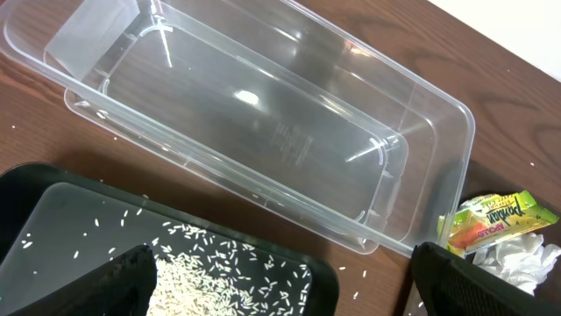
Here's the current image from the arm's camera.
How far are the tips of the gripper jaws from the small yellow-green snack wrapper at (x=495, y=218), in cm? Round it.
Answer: 33 cm
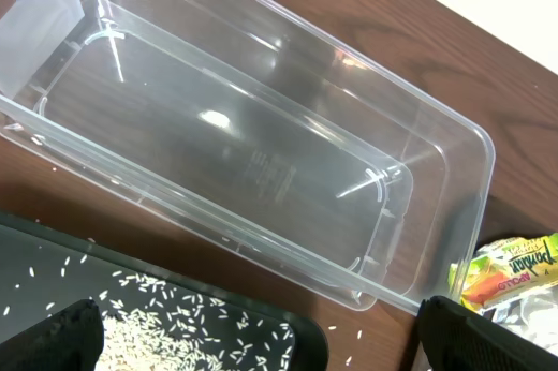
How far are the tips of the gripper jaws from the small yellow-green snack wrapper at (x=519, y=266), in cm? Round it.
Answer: 33 cm
